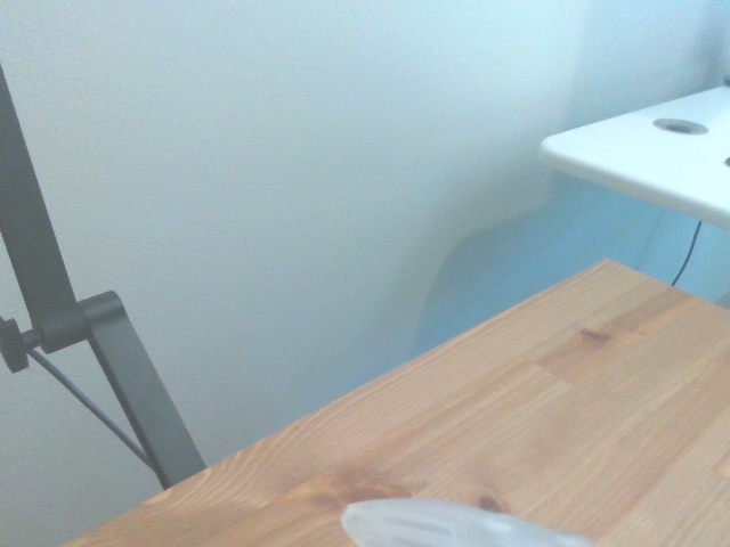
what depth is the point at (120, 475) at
around 79.9 cm
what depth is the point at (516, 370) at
around 47.9 cm
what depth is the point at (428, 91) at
around 83.1 cm
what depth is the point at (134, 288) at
around 70.0 cm
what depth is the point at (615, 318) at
around 54.5 cm
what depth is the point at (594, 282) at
around 59.6 cm
